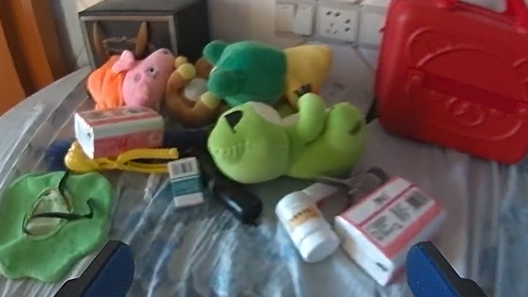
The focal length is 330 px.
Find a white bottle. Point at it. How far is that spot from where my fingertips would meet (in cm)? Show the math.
Where the fingertips would meet: at (273, 238), depth ~ 12.9 cm
White bottle: at (309, 221), depth ~ 35.7 cm
Forward = object depth - fingertip depth = 35.7 - 12.9 = 22.8 cm
Right of the fingertips ~ 4.2 cm
Down from the fingertips ~ 4.6 cm
Total distance = sqrt(forward**2 + right**2 + down**2) = sqrt(22.8**2 + 4.2**2 + 4.6**2) = 23.6 cm
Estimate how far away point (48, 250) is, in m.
0.348
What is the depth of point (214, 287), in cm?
33.6
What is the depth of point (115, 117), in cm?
43.1
